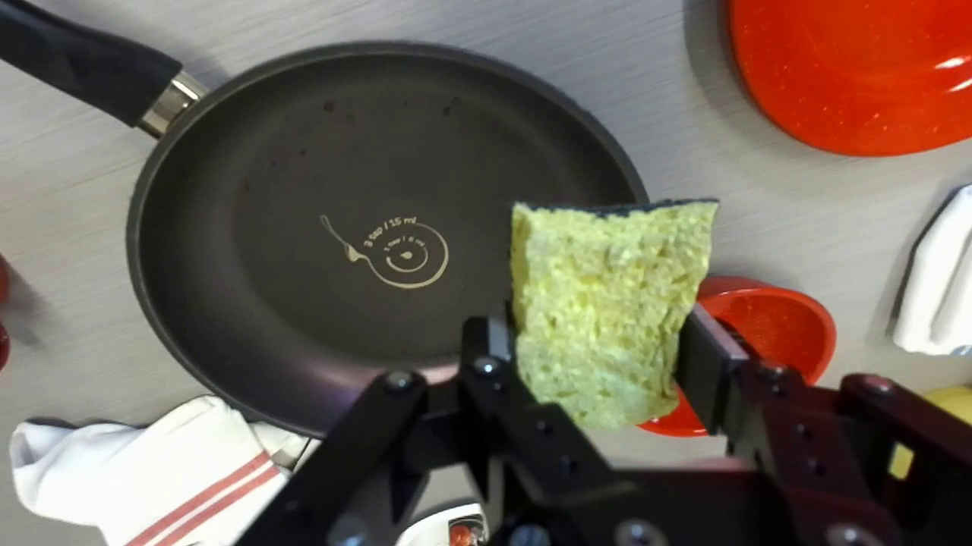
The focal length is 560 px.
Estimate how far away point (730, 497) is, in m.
0.091
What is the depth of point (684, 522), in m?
0.086
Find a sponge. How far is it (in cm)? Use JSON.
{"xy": [609, 264], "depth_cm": 14.1}
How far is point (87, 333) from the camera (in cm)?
41.4
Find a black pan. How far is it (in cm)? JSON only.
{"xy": [336, 177], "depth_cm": 34.9}
